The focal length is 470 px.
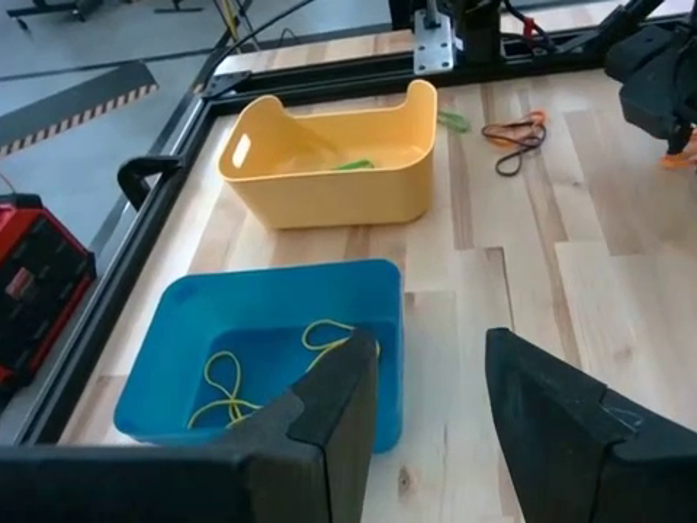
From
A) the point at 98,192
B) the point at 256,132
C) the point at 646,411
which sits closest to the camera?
the point at 646,411

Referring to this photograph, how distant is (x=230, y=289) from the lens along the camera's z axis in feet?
1.251

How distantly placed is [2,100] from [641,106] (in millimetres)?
3669

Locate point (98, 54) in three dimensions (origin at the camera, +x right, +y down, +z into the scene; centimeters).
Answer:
(-164.2, -136.4, 324.3)

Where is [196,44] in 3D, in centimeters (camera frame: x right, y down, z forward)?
(-94.4, -136.1, 303.8)

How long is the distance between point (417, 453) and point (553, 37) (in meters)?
0.545

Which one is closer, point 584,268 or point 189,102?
point 584,268

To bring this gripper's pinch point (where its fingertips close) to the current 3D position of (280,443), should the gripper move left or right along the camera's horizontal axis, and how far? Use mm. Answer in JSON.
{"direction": "left", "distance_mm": 28}

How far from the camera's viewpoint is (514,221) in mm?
426

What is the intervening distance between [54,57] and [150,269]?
11.943ft

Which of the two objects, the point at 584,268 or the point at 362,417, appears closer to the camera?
the point at 362,417

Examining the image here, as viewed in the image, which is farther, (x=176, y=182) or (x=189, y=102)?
(x=189, y=102)

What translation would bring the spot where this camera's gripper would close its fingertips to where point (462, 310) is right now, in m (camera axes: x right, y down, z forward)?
(0.073, 0.020, 0.269)

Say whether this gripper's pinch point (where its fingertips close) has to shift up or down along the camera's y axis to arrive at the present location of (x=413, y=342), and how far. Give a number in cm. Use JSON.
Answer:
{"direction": "down", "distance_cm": 4.4}

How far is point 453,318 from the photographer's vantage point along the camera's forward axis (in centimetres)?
37.4

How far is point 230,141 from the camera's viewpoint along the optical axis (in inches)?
18.64

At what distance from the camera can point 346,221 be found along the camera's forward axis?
0.458 meters

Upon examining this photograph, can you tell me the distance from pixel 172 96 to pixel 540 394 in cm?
288.7

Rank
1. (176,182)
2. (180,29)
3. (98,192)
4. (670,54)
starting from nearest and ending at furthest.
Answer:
(670,54) → (176,182) → (98,192) → (180,29)

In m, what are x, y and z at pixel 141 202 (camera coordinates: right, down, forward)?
(-0.245, -0.070, 0.582)

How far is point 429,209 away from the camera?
46.1 centimetres

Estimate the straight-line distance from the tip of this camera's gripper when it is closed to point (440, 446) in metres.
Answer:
0.234

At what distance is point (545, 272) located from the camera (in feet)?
1.254

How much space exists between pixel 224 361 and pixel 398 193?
205mm

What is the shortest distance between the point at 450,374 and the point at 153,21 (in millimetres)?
3876

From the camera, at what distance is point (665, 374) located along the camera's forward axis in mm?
305

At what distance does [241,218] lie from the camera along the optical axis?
1.692 feet
